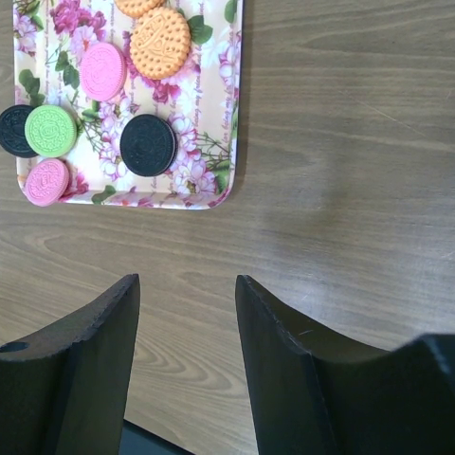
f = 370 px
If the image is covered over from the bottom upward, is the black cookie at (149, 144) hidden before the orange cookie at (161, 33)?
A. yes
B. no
A. yes
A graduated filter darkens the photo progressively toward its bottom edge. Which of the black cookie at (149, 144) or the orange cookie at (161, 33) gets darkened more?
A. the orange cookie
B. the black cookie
B. the black cookie
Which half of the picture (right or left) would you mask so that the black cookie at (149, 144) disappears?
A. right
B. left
B. left
